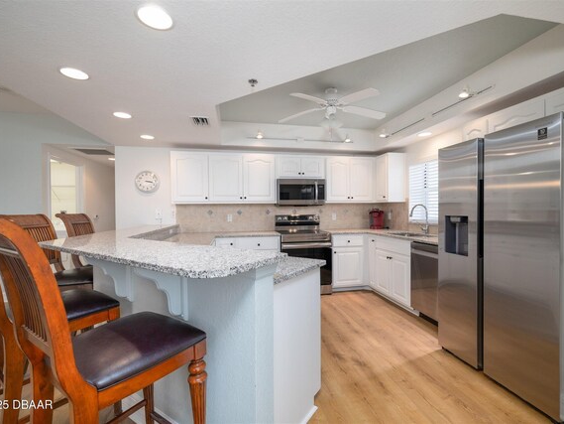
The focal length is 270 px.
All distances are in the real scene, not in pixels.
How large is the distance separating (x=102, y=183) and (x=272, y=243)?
455cm

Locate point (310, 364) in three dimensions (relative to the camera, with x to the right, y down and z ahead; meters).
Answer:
(0.17, 0.91, 1.59)

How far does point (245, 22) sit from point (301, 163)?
2932mm

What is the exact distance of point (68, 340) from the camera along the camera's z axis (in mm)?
778

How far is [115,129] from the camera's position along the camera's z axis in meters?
3.10

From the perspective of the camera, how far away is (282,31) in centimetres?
138

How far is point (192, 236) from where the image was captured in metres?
3.46

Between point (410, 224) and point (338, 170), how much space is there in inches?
54.6

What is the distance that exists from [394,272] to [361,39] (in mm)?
2790

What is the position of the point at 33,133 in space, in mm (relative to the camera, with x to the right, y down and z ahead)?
(-3394, -1071, 3747)

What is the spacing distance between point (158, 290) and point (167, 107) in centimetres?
174

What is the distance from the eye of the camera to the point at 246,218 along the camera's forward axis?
4398 mm

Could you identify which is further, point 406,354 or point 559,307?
point 406,354

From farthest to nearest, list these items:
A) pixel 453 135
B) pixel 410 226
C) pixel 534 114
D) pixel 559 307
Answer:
pixel 410 226, pixel 453 135, pixel 534 114, pixel 559 307

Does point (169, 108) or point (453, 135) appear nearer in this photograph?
point (169, 108)

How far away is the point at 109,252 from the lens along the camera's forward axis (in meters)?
1.19

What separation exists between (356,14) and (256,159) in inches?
116

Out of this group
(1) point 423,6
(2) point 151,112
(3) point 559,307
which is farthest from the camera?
(2) point 151,112

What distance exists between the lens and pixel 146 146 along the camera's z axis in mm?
3999

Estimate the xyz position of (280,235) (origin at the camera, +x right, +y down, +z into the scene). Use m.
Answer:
(-0.02, 0.34, 3.87)

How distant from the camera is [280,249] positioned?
152 inches

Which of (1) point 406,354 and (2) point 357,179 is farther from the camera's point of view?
(2) point 357,179

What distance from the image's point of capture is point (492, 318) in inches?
73.0
